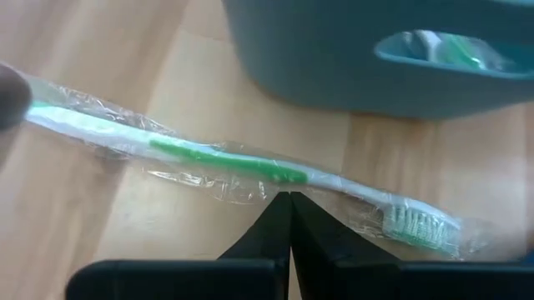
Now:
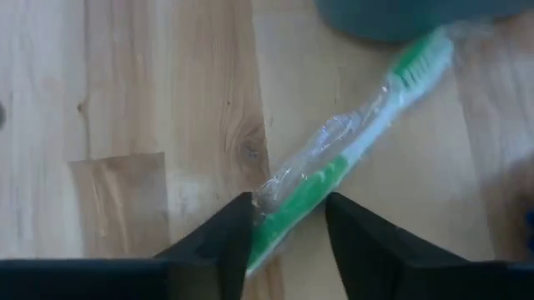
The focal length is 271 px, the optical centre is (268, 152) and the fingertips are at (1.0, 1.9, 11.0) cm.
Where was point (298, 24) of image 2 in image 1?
[216, 53]
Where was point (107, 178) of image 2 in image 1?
out of view
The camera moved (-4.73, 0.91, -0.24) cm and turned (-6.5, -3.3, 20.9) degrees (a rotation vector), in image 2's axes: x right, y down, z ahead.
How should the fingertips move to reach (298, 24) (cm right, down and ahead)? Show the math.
Match in image 1: (216, 53)
Lens distortion: small
Without the rotation = (216, 53) rotated by (6.5, 3.3, -20.9) degrees = (191, 42)
Parallax in x = 191 − 298 = -107 px
Pixels from centre = 191 − 268 = -77 px
Depth = (focal length × move right − pixels from centre × move ahead) ÷ parallax = (271 × (-4.73) − (-77) × (-0.24)) ÷ (-107) = (-1281.83 − 18.48) ÷ (-107) = -1300.31 ÷ (-107) = 12.2 cm
Right of the camera = (x − centre x) × depth ÷ focal length = (298 − 268) × 12.2 ÷ 271 = 1.4 cm
Down from the camera = (y − centre y) × depth ÷ focal length = (24 − 152) × 12.2 ÷ 271 = -5.8 cm
From the fingertips = (right, down, depth) − fingertips = (1.4, -5.8, 12.2) − (1.0, 1.9, 11.0) = (0.4, -7.7, 1.2) cm
Is that point where the fingertips would close? no
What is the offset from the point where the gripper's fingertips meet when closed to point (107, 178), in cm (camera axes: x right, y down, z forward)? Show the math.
Match in image 1: out of view, so can't triangulate
Depth by eye ≈ 11.2 cm
Right of the camera = (x − centre x) × depth ÷ focal length = (107 − 268) × 11.2 ÷ 271 = -6.7 cm
Down from the camera = (y − centre y) × depth ÷ focal length = (178 − 152) × 11.2 ÷ 271 = 1.1 cm
From the fingertips = (right, down, depth) − fingertips = (-6.7, 1.1, 11.2) − (1.0, 1.9, 11.0) = (-7.7, -0.8, 0.2) cm
Is that point where the fingertips would close? no
